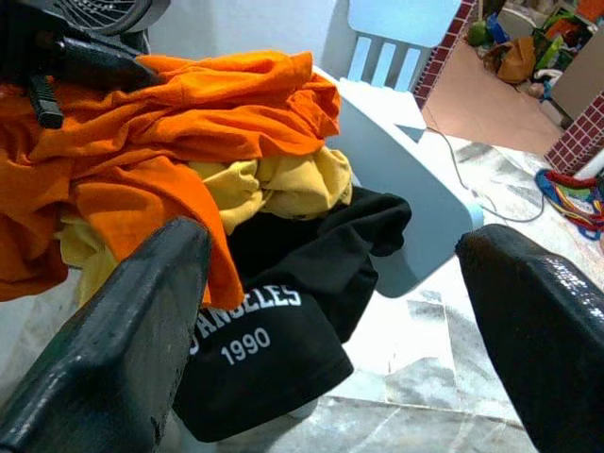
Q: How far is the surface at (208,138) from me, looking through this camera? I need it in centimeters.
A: 29.3 centimetres
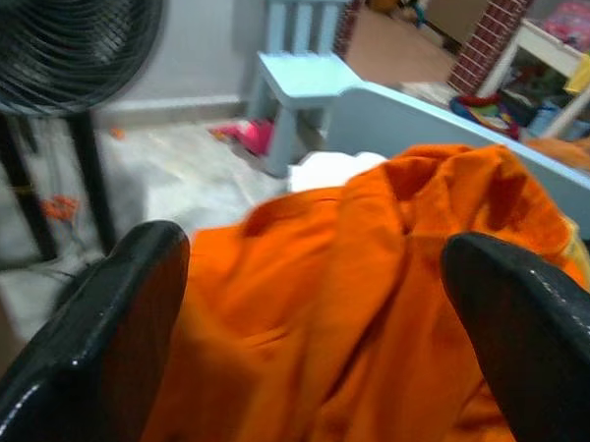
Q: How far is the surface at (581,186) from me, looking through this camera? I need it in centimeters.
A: 42.1 centimetres
